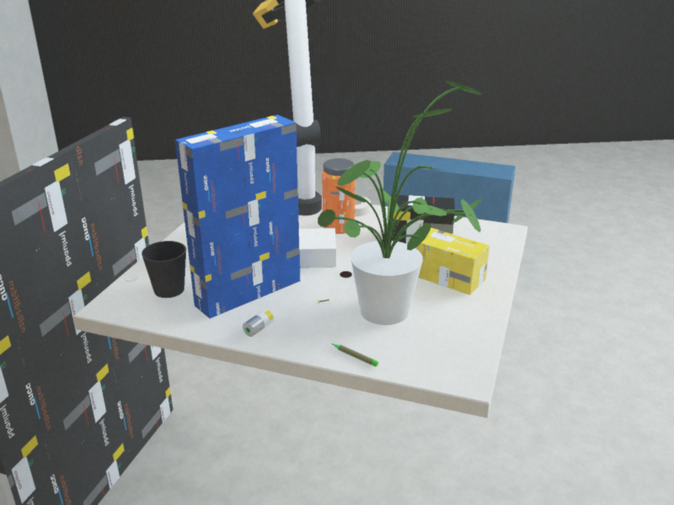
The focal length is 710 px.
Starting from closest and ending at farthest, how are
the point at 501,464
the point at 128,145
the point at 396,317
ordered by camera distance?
the point at 396,317
the point at 128,145
the point at 501,464

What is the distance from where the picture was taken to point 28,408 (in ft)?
5.00

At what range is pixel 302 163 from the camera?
150.6 centimetres

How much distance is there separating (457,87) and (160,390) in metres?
1.39

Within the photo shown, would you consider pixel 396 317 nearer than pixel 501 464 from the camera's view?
Yes

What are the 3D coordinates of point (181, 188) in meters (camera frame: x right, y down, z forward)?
(-0.247, -0.103, 1.124)

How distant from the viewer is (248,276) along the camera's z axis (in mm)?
1222

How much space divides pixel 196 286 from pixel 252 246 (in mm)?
117

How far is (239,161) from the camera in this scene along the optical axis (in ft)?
3.67

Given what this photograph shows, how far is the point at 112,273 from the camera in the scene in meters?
1.75

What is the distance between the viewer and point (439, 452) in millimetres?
2008

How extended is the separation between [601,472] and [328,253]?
113.1 centimetres

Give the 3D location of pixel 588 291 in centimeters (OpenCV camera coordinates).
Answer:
(98.4, 15.3, 276.3)

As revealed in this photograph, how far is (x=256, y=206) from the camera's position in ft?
3.85

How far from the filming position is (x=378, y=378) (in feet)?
3.49

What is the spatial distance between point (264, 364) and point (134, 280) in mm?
349

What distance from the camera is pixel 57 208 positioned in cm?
151.5

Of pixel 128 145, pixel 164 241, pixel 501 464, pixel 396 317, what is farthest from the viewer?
pixel 501 464

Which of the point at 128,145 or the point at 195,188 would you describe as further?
the point at 128,145

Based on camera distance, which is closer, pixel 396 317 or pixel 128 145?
pixel 396 317

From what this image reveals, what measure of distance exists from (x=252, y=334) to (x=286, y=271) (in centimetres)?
16.6

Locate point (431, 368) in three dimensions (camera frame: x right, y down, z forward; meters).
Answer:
(0.145, 0.178, 1.084)

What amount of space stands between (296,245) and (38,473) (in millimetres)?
852
